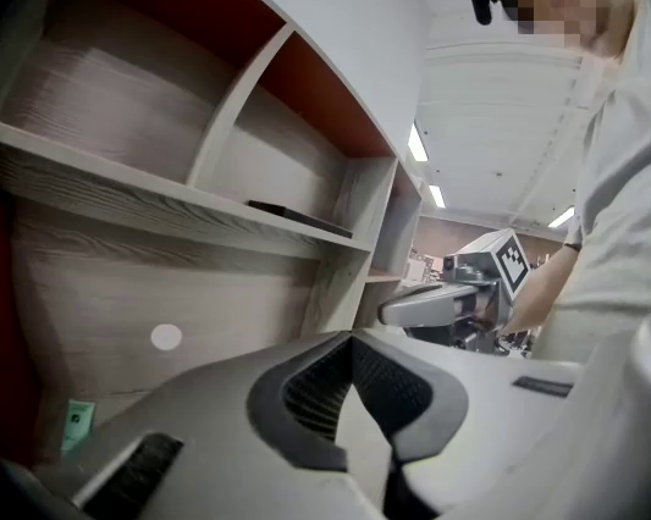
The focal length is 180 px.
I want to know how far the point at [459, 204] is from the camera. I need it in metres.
about 3.808 m
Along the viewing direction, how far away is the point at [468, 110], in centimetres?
about 128.7 cm
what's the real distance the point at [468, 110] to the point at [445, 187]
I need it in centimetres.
about 226.3 cm
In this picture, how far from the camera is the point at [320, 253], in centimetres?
about 42.9 cm
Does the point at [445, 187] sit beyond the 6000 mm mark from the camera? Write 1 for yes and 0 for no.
0
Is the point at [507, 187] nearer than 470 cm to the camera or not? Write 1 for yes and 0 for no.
1
